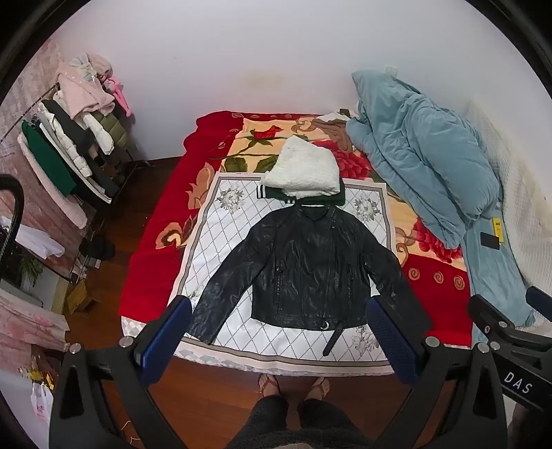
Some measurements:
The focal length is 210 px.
1. The red floral blanket @ 177,198 and the spot at pixel 219,297: distance? Give it in mm. Roughly is fine. Number only.
527
2. For this image, determine the depth of the folded dark green garment @ 273,192. Give it in mm. Roughly is fine. Number only.
858
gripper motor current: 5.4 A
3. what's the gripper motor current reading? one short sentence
The gripper motor current is 5.4 A.
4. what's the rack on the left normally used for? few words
hanging clothes
5. At what distance from the camera does the folded white fleece @ 304,173 appear? Give it in mm. Roughly is fine. Number only.
758
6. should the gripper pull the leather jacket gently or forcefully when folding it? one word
Gently
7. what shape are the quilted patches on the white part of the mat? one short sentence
They are diamond-shaped.
8. Along the viewing direction, how far away is the black leather jacket @ 304,266? Give it in mm. Roughly is fine. Number only.
701
